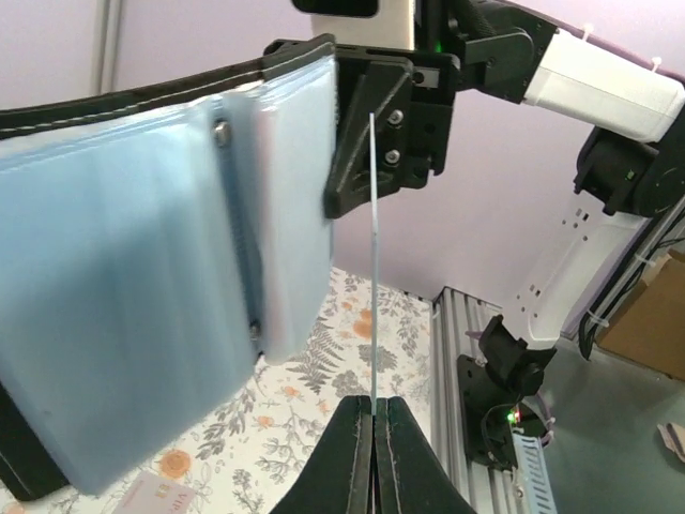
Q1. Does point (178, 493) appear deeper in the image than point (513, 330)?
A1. No

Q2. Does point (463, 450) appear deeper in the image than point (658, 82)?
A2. Yes

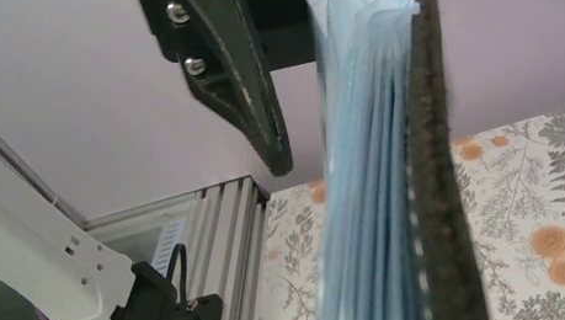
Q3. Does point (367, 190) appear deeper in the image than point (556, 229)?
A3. No

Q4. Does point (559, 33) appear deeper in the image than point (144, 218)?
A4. No

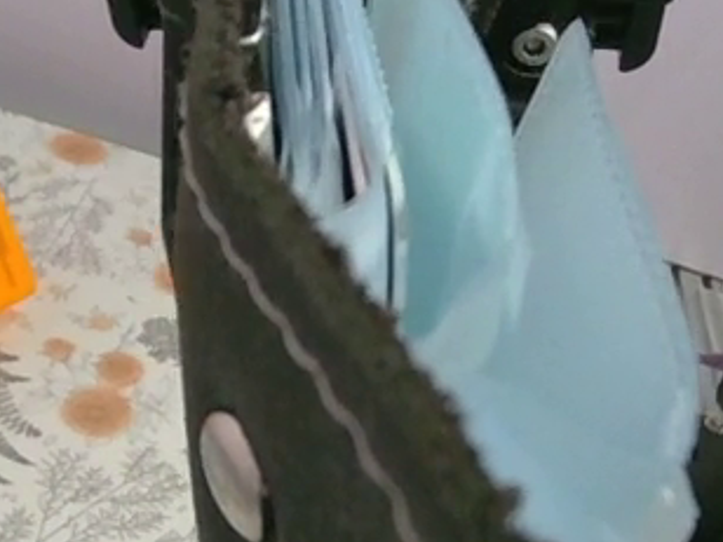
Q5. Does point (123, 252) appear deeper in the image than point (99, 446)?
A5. Yes

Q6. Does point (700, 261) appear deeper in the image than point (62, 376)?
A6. Yes

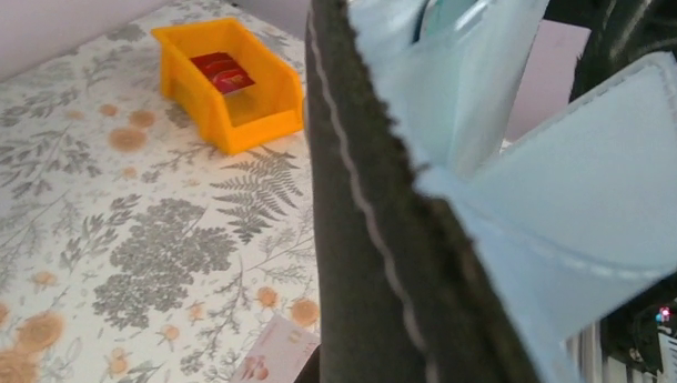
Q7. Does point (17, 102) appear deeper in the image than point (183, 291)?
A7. Yes

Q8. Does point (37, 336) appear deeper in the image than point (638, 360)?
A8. No

